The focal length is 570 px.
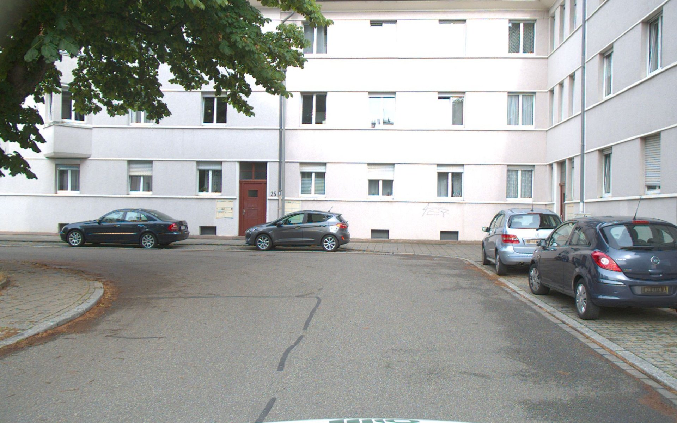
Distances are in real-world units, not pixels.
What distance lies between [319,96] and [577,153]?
497 inches

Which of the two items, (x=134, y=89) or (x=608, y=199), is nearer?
(x=134, y=89)

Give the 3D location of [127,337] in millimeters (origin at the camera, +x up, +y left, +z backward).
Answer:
(-1540, 2701, -7088)

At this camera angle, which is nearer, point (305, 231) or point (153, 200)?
point (305, 231)

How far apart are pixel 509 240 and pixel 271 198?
13715 mm

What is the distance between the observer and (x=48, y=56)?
816 cm

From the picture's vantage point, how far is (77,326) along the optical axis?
7845 mm

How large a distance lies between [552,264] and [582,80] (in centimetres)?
1214

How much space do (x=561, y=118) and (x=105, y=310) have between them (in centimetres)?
1945

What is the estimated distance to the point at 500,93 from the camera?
2471 cm

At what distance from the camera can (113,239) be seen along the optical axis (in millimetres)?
21730

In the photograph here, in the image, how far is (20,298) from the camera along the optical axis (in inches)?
356

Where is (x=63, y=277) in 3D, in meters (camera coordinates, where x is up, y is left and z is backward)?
(-1.42, 6.03, -12.24)

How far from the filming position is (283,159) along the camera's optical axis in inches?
942

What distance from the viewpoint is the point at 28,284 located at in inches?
409

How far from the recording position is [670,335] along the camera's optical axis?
7195mm

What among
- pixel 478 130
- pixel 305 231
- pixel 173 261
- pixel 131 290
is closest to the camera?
pixel 131 290

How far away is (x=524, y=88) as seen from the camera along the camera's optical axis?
24.6 m

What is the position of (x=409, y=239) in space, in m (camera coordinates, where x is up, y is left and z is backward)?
(-1.31, -2.85, -24.93)

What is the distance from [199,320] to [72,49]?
4215 mm

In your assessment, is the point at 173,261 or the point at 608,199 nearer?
the point at 173,261

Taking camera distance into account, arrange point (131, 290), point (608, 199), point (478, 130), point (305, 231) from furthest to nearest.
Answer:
point (478, 130) > point (305, 231) > point (608, 199) > point (131, 290)

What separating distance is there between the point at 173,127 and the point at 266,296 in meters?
17.7
